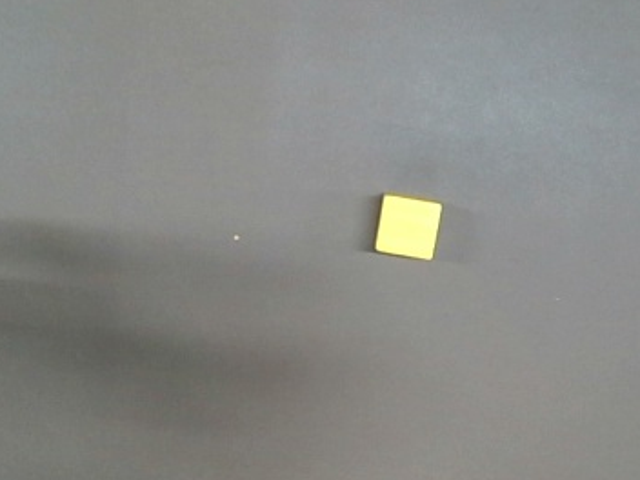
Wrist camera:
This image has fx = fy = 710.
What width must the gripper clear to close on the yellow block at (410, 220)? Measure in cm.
4.8 centimeters.
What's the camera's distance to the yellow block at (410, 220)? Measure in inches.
23.7 inches.
